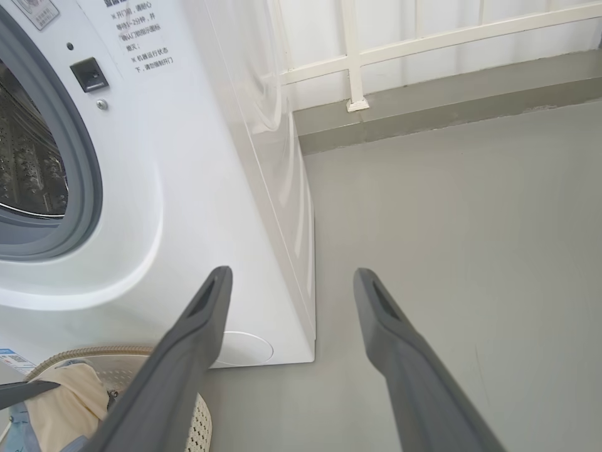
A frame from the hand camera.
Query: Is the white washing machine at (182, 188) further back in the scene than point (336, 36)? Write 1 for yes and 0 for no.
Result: 0
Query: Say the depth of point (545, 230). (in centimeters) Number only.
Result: 58.2
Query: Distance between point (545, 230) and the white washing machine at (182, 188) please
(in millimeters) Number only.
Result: 635
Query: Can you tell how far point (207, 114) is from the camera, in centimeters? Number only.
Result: 22.2
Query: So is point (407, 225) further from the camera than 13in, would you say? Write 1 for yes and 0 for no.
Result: 1
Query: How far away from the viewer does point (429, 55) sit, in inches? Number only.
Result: 39.8
